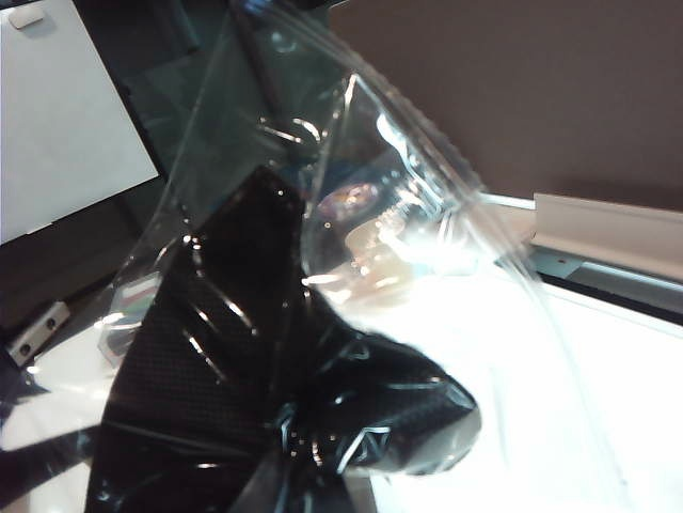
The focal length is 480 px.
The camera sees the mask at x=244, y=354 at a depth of 0.1 m.
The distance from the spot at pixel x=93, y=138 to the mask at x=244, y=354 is 2.4 m.
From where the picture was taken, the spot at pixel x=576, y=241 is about 0.6 m away.
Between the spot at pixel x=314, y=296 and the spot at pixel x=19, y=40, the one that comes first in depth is the spot at pixel x=314, y=296.
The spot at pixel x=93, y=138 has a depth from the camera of 2.1 m.
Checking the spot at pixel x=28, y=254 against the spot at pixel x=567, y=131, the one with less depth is the spot at pixel x=567, y=131.
